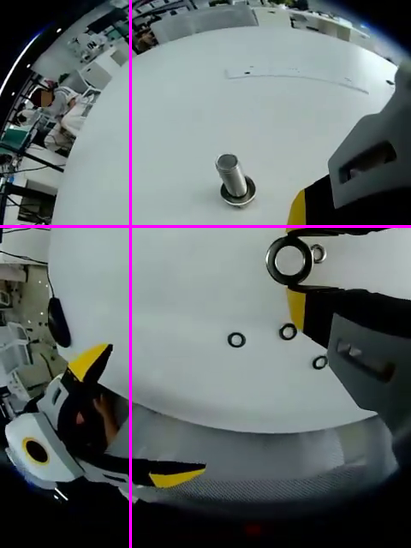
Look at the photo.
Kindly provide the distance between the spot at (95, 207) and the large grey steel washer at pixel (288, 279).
30.1 cm

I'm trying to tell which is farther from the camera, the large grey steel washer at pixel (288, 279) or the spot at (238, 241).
the spot at (238, 241)

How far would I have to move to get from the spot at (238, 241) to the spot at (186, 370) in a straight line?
16.4 cm

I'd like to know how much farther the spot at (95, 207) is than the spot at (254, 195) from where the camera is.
8.4 cm

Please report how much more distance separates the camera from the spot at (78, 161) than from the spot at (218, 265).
10.2 cm

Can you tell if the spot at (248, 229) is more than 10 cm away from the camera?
yes

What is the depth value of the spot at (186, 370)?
19.7 cm

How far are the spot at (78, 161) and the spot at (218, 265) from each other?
41.5 cm

